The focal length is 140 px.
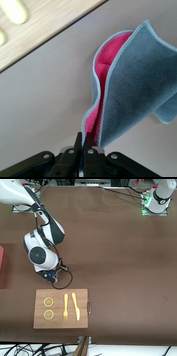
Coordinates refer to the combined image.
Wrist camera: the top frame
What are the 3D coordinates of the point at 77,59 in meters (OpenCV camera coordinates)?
(-0.017, -0.046, 0.227)

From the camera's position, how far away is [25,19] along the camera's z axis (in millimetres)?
197

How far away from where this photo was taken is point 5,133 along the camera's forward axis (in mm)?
276

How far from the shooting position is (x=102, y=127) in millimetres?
189

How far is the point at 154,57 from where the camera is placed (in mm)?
200

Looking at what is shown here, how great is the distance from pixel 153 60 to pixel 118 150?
186 mm

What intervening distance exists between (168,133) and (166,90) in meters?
0.12

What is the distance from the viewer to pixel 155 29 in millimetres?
208

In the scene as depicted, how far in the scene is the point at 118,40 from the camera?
19.3 cm

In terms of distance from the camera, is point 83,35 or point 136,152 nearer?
point 83,35

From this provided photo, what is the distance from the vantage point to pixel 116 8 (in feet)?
0.66

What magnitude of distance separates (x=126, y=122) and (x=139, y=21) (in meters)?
0.15

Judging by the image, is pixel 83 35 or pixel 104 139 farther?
pixel 83 35

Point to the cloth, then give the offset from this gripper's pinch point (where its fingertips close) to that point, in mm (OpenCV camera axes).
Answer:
(145, 81), offset (86, -70, 38)

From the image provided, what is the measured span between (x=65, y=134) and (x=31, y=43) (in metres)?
0.17

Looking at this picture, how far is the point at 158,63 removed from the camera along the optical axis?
0.656 ft

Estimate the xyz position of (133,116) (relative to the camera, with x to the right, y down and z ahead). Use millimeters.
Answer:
(64, 40, 198)
